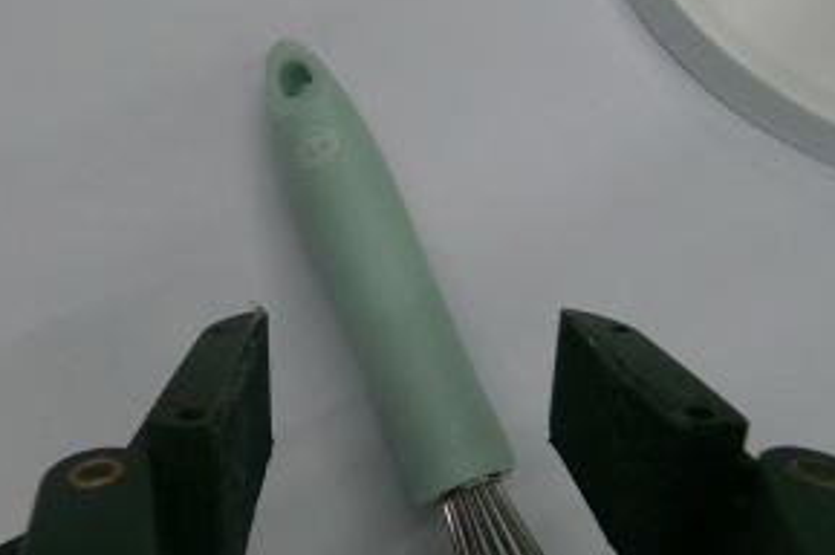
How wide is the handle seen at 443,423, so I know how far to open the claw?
2.1 centimetres.
